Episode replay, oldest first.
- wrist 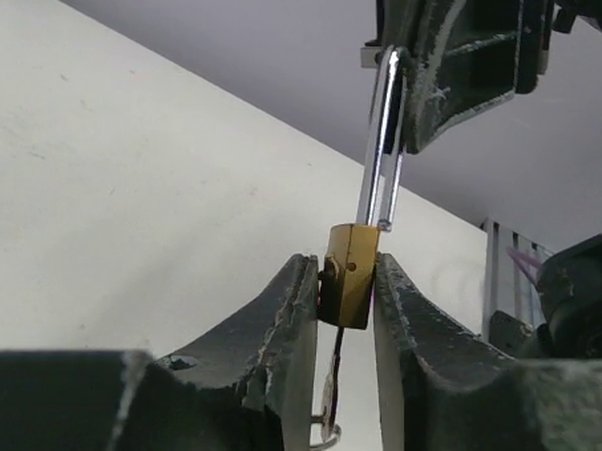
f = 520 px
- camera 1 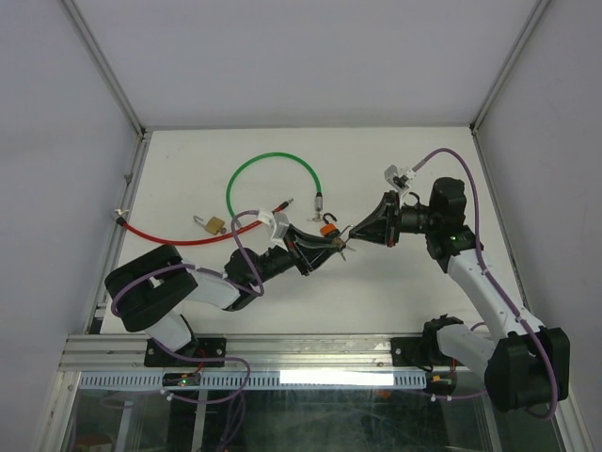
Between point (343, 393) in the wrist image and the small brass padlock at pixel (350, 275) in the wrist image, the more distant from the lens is point (343, 393) in the wrist image.
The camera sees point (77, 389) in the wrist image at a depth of 34 millimetres.
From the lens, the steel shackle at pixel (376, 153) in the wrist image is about 148 millimetres away.
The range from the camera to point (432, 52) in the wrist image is 151 millimetres.
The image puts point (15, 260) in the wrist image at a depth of 360 millimetres.
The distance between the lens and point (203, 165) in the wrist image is 532 millimetres.
